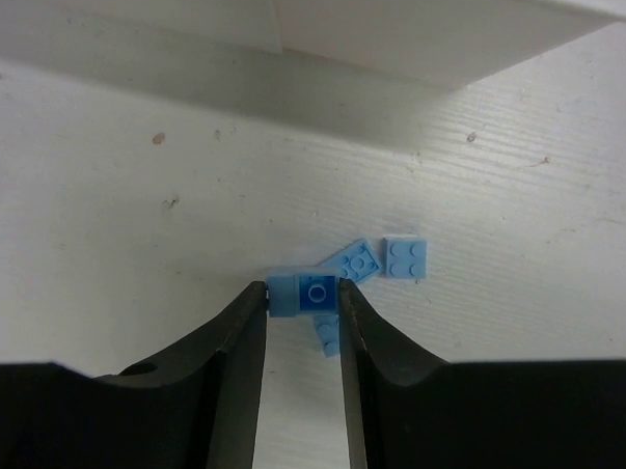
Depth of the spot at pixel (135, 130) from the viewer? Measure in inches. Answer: 6.7 in
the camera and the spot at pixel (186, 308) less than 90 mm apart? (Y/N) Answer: N
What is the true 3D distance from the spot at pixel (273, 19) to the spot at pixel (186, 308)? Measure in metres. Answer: 0.119 m
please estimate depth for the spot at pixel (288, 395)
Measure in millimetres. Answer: 180 mm
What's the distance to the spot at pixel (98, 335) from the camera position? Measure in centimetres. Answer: 17.9 cm
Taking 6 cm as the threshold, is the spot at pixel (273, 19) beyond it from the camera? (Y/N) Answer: Y
